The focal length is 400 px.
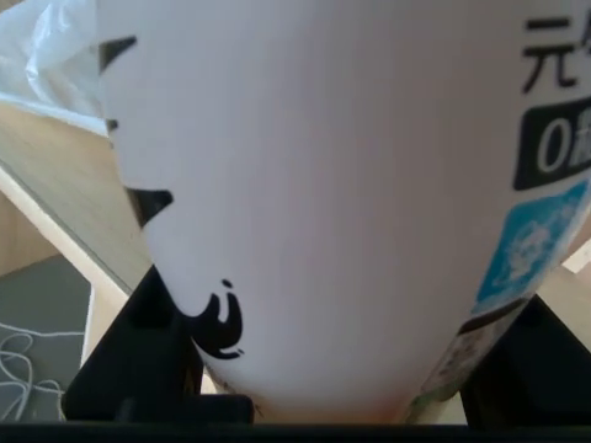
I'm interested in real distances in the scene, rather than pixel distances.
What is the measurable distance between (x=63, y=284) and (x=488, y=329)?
138.8 centimetres

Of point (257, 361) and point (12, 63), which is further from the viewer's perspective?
point (12, 63)

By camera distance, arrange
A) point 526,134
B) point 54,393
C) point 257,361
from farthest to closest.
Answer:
point 54,393, point 257,361, point 526,134

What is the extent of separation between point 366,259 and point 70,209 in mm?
255

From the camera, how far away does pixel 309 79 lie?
4.4 centimetres

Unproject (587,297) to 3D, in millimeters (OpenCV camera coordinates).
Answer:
(294, 76, 408)

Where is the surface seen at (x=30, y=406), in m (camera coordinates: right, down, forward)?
(-0.657, 0.460, 0.999)

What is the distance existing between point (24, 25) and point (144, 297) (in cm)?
36.7

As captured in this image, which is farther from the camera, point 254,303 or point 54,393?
point 54,393

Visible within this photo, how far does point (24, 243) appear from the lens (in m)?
1.15

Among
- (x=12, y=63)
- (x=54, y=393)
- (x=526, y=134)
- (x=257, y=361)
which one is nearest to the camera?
(x=526, y=134)

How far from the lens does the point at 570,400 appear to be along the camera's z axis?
0.216 ft

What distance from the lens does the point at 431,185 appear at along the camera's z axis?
0.158ft

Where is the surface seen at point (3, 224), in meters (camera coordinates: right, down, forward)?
(-0.771, 0.008, 1.063)

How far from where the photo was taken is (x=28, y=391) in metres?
1.02

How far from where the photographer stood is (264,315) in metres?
0.06

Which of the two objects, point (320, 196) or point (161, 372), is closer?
point (320, 196)

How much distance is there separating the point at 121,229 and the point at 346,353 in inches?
9.08

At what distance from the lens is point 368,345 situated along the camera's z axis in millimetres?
62

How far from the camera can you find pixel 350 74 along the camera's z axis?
0.04 metres

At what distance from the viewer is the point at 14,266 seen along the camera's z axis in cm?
117.9

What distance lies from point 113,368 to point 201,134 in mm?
47

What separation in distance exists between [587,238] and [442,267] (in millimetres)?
464
